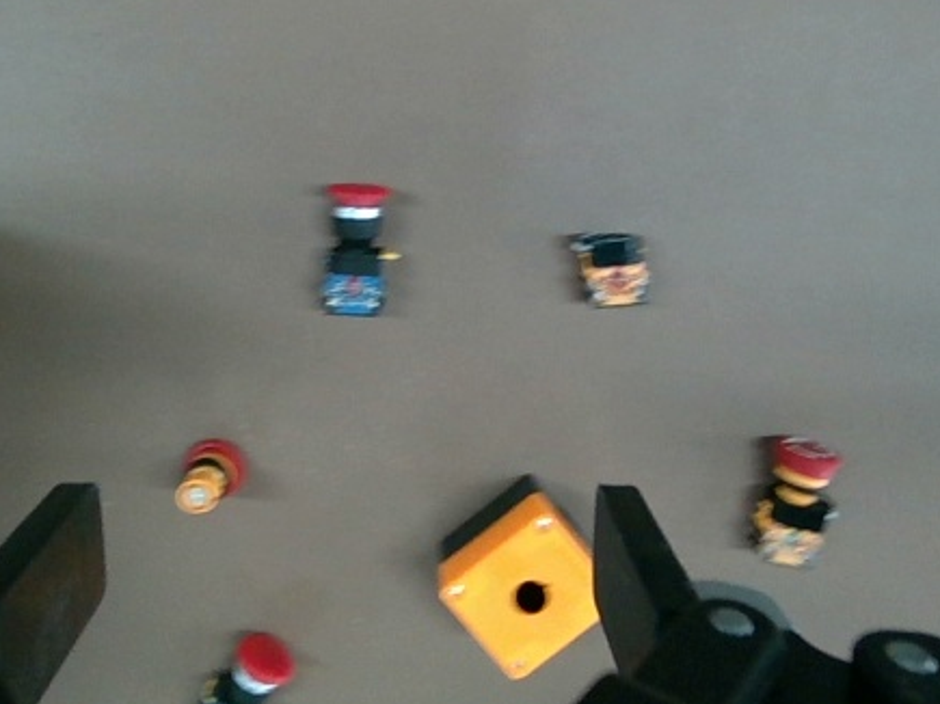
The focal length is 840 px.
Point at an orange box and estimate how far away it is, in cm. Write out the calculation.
Pixel: (515, 564)
Edge pixels: (472, 519), (570, 643)
Size in the image = √((570 − 472)² + (643 − 519)²) = 158 px
Actual size ≈ 9.0 cm
Distance = focal length × actual size / size in the image = 840 × 9.0 / 158 = 47.8 cm
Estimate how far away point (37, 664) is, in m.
0.125
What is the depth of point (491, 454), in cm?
53.9
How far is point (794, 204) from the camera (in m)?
0.526
